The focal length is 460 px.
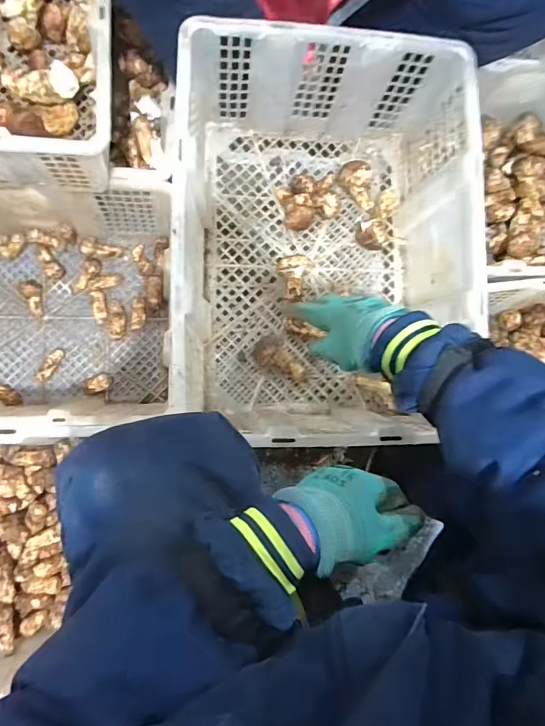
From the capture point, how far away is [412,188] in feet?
2.24

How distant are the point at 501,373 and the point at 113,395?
0.63 meters

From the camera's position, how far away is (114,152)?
72.5 cm

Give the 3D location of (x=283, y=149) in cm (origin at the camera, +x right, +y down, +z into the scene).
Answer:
(1.6, -31.6, 68.3)

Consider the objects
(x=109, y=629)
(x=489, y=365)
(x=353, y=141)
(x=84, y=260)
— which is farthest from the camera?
(x=84, y=260)

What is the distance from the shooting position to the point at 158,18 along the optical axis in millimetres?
497

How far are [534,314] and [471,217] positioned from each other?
0.37 meters

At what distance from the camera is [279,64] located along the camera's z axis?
56.2cm

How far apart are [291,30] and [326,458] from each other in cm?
62.1

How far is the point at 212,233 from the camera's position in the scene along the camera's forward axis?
2.164 feet

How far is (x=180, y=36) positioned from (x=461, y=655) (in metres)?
0.61

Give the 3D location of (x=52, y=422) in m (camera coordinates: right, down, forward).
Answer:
(-0.294, 0.079, 0.616)

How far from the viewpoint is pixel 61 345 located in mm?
774

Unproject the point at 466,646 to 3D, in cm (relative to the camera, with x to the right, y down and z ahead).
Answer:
(10.5, 15.3, 24.8)

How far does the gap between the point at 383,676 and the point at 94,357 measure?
27.33 inches

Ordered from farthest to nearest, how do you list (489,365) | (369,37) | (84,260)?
1. (84,260)
2. (369,37)
3. (489,365)

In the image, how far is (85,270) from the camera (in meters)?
0.77

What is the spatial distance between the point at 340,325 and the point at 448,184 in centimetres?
26.4

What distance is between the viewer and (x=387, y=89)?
610 mm

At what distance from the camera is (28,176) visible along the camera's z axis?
1.947ft

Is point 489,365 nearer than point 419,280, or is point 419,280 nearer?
point 489,365

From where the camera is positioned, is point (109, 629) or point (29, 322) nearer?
point (109, 629)

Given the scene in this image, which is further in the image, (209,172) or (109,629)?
(209,172)
